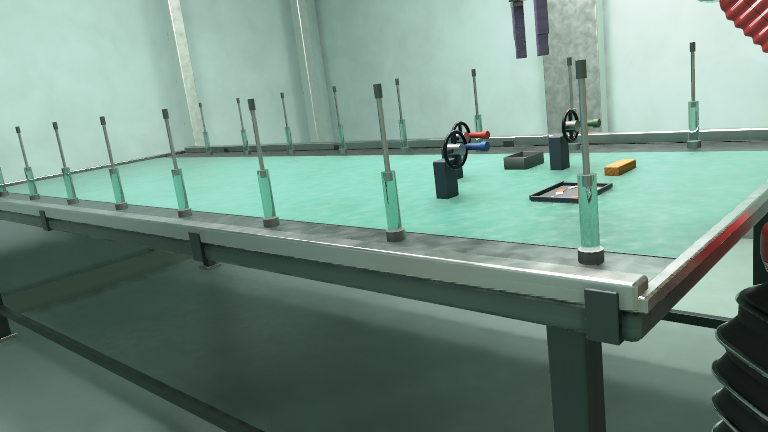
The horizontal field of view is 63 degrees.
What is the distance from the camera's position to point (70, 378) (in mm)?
2981

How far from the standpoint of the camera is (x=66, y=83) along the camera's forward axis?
4.25m

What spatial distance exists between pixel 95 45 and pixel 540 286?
4.31 metres

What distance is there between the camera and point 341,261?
1259 millimetres

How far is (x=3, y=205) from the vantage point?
2.69 meters

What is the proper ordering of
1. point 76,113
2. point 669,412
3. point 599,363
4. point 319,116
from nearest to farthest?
point 599,363 → point 669,412 → point 76,113 → point 319,116

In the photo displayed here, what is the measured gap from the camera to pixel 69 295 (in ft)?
14.16

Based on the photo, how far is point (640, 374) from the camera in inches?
93.14

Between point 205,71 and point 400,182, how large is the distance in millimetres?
3395

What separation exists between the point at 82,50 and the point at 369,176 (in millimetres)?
2980

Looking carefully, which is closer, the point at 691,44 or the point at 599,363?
the point at 599,363

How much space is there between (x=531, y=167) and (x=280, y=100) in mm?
3850

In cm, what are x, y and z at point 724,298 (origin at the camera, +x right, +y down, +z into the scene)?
(161.3, 39.1, 295.2)

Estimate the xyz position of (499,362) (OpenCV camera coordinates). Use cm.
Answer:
(48.2, 61.2, 260.1)

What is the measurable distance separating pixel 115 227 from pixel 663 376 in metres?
2.01

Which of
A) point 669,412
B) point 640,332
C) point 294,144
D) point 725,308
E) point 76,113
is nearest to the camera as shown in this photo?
point 640,332

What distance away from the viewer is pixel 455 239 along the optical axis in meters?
1.36

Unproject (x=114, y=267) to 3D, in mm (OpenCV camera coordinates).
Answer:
(-1962, 375, 4535)

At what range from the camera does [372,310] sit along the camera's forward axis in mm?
3366

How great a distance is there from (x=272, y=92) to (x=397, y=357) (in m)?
3.40

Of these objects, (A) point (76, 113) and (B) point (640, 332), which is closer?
(B) point (640, 332)

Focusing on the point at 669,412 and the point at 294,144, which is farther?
the point at 294,144

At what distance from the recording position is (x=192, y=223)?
5.481 feet
